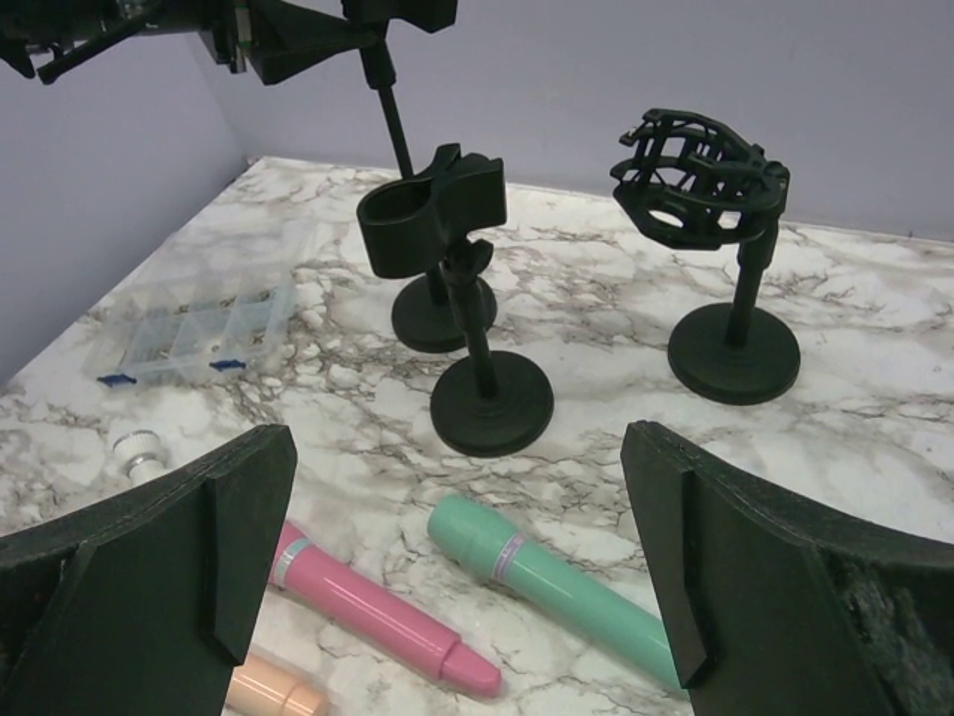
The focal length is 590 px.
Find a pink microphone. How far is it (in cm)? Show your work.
Pixel: (380, 612)
Edges: (369, 640), (398, 596)
Size in the image = sqrt((398 - 369)**2 + (640 - 596)**2) = 53 px
True size ~ 3.4 cm
Distance from the camera = focal length * true size / size in the image = 590 * 3.4 / 53 = 37.8 cm
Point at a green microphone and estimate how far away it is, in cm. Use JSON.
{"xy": [559, 589], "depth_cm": 38.2}
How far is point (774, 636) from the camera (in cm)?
7.5
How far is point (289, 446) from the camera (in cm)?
14.7
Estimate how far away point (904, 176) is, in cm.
55.8
